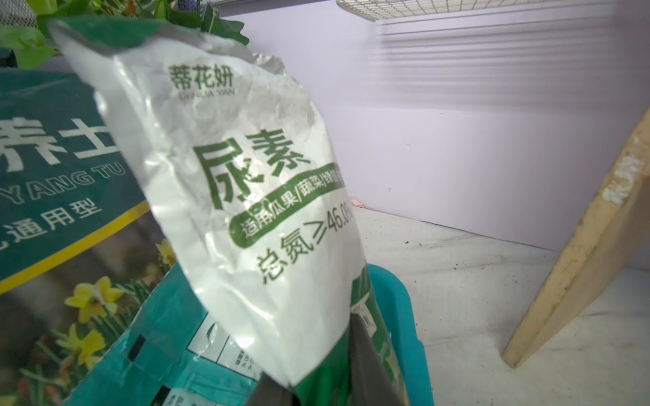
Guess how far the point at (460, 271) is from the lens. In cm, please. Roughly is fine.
34

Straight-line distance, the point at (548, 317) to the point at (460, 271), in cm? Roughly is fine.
15

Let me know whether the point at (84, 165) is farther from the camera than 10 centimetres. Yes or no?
Yes.

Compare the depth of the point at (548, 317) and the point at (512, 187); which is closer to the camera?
point at (548, 317)

